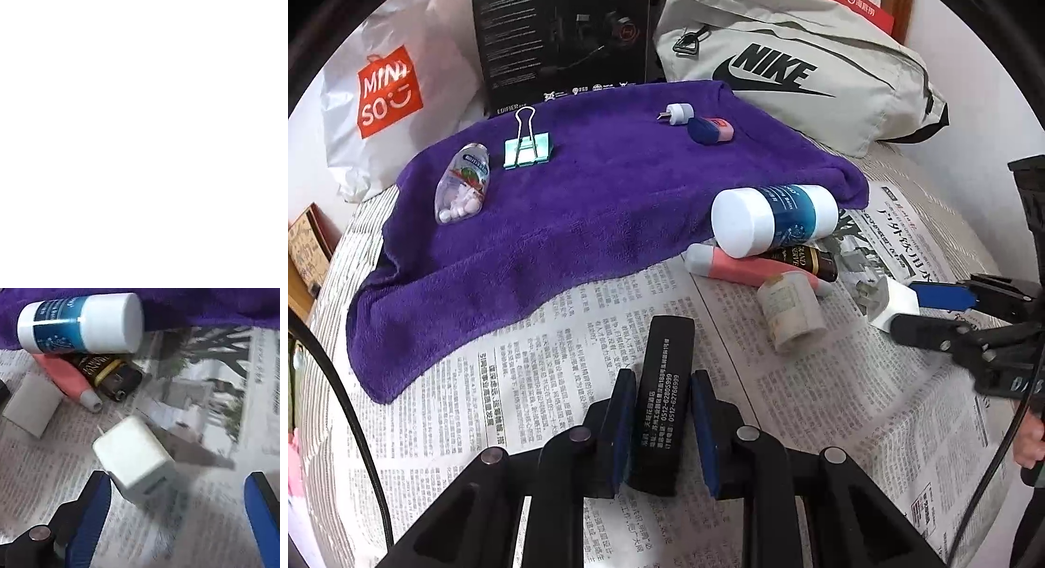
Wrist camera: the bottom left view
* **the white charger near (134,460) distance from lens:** 11.7 cm
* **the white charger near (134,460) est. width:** 2.5 cm
